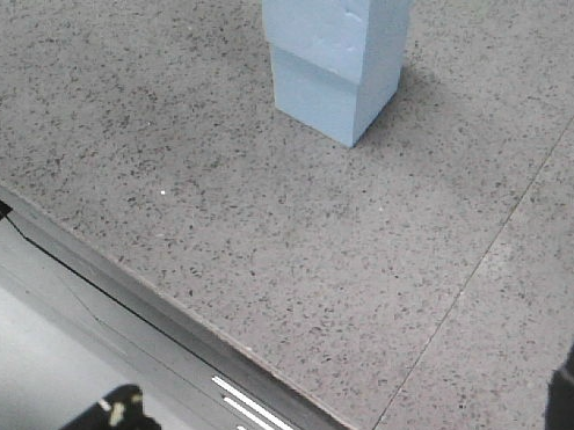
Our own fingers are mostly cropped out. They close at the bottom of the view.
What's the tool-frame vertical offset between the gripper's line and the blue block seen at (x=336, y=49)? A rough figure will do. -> 71 mm up
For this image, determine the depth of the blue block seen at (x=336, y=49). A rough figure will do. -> 297 mm
